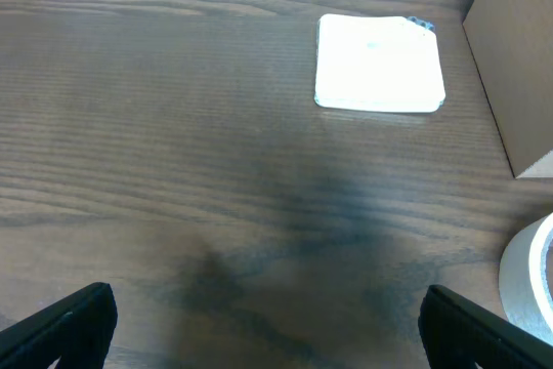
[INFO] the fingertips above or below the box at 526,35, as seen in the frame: below
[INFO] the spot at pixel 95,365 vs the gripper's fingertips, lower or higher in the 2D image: lower
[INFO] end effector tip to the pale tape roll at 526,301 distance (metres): 0.126
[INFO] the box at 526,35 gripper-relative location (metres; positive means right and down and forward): (0.145, -0.066, 0.129)
